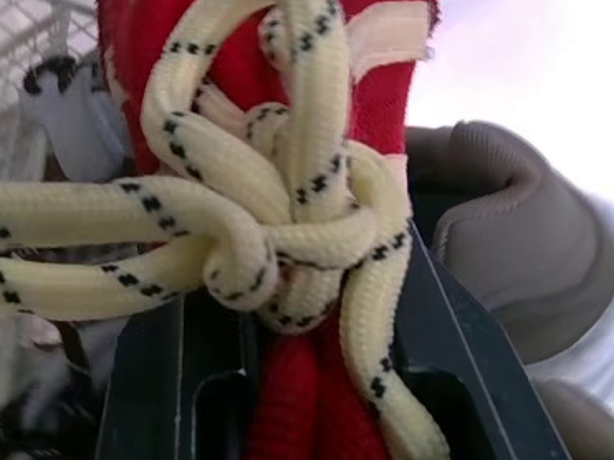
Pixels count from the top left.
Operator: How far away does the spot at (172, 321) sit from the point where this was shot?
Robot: I'd say 67 mm.
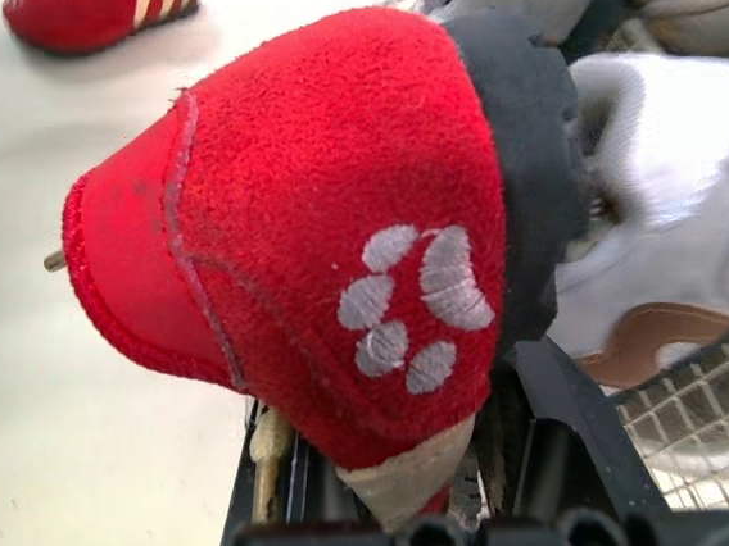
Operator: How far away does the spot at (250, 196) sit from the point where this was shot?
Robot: I'd say 50 mm.
